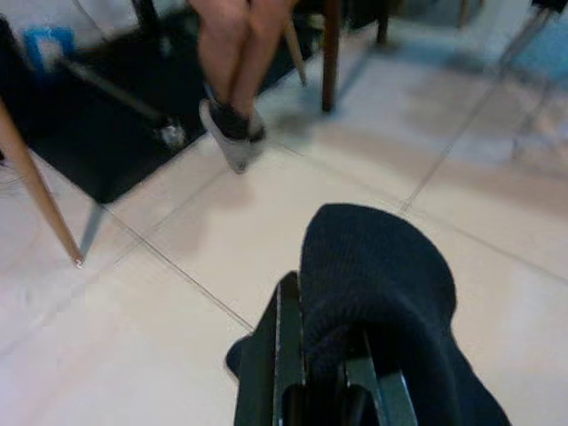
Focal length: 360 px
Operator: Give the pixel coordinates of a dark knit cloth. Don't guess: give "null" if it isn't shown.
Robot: (373,267)
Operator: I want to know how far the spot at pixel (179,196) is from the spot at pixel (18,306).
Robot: 50.8 centimetres
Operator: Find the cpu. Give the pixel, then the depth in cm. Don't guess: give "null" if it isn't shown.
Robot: null
